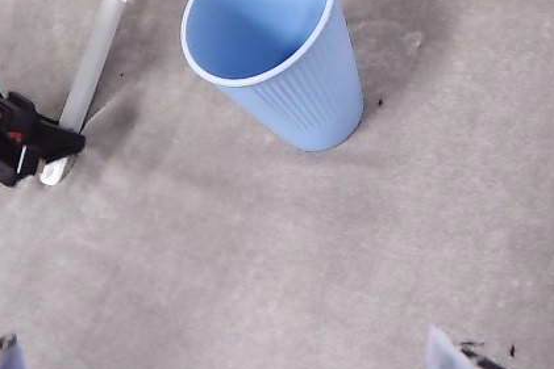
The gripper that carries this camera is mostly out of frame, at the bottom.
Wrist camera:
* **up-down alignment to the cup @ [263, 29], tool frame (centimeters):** up 6
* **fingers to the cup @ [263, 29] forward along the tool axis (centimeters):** 26
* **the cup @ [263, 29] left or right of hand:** right
